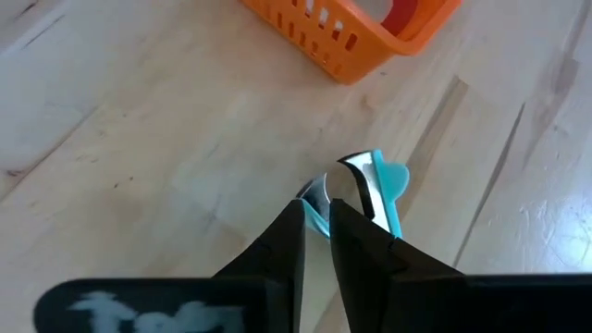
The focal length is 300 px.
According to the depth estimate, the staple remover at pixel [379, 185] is 0.12 m from the camera.
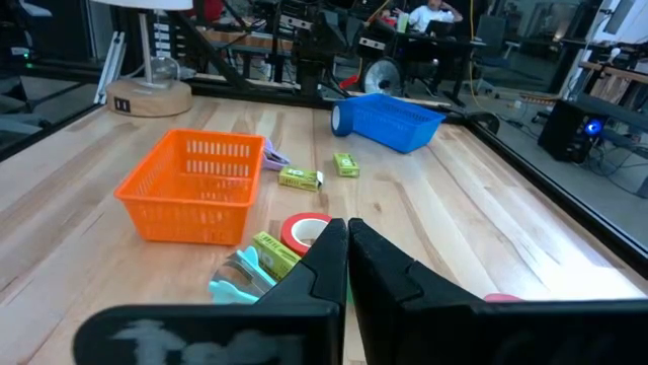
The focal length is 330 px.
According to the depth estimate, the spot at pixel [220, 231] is 0.30 m from the camera.
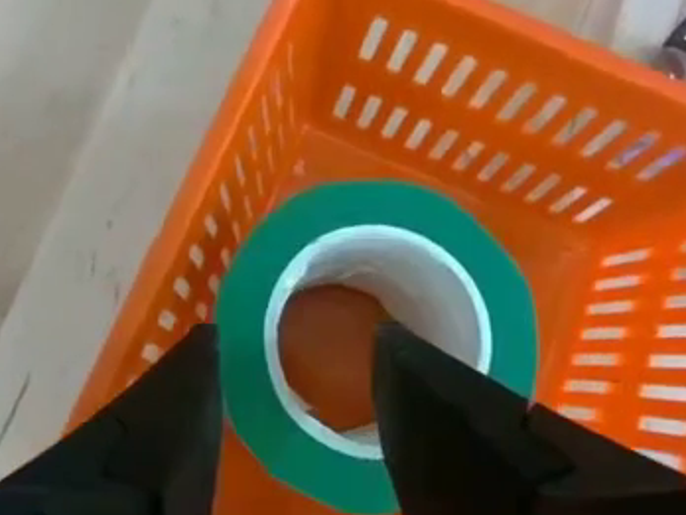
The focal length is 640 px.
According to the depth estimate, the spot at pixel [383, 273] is 0.15 m from the camera.
